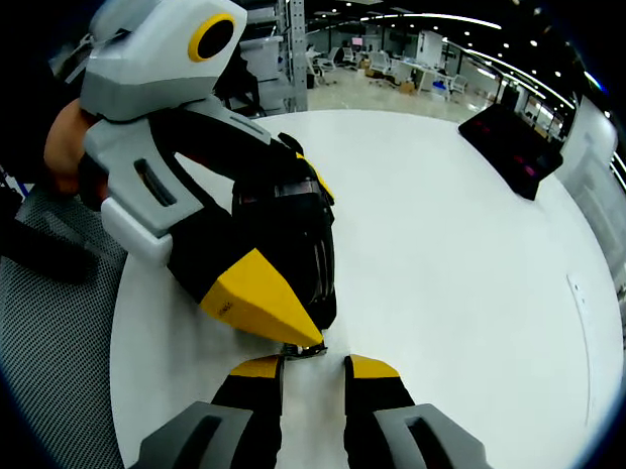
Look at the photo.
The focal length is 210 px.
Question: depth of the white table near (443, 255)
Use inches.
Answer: 6.6 inches.

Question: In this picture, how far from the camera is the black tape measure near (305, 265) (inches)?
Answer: 3.7 inches.

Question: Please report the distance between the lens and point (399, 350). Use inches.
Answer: 4.8 inches.

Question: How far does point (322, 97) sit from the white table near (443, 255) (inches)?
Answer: 117.2 inches.

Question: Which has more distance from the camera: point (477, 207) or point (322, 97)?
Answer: Point (322, 97).

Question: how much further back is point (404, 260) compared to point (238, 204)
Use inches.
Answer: 2.5 inches.

